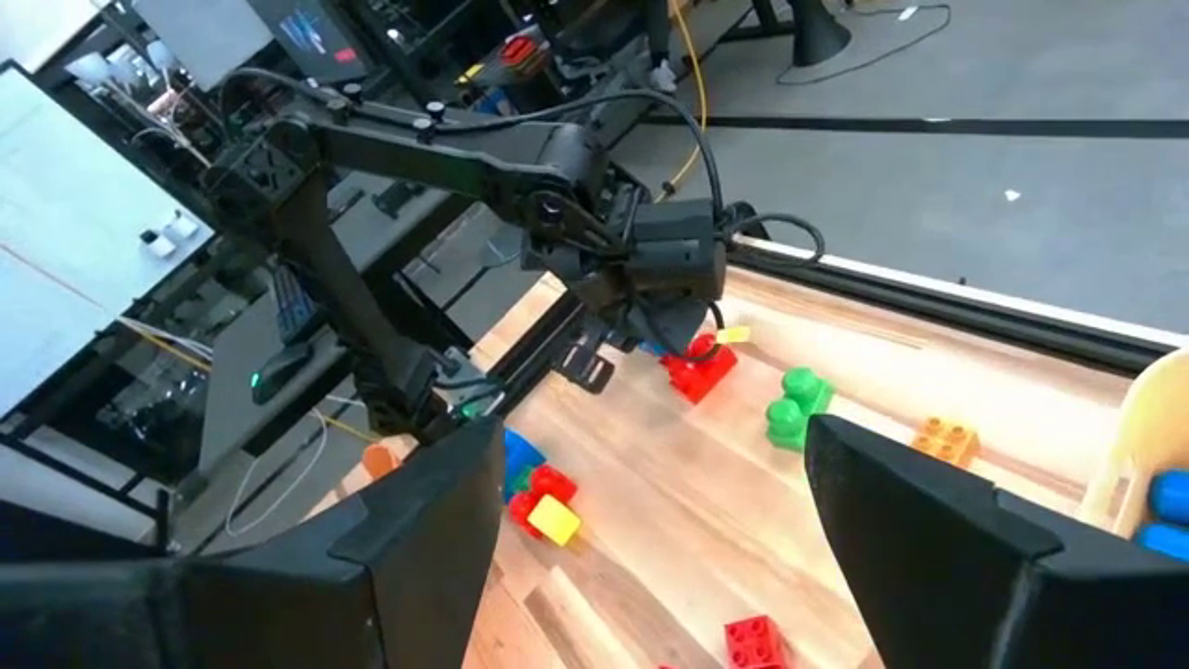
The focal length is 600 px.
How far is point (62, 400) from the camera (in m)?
2.609
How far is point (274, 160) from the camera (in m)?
0.442
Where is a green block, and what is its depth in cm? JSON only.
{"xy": [786, 419], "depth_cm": 48.0}
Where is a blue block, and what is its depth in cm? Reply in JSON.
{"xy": [522, 456], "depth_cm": 61.7}
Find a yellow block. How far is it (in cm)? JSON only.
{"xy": [550, 517], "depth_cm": 55.1}
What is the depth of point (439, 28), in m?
3.369
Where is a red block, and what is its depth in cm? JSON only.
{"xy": [695, 378], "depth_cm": 58.0}
